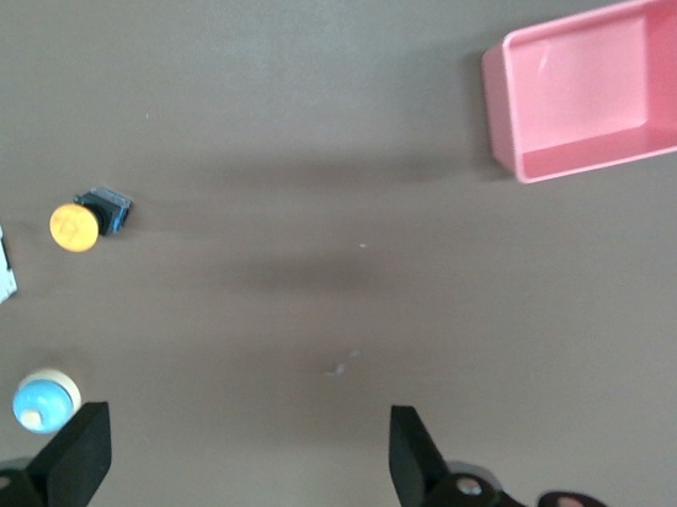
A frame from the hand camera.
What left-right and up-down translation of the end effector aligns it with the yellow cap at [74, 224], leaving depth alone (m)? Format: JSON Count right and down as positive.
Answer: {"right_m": -0.156, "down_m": -0.050}
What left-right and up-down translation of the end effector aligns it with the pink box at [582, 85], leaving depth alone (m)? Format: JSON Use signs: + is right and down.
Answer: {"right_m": 0.264, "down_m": -0.166}
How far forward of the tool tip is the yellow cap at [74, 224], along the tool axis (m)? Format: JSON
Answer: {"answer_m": 0.224}
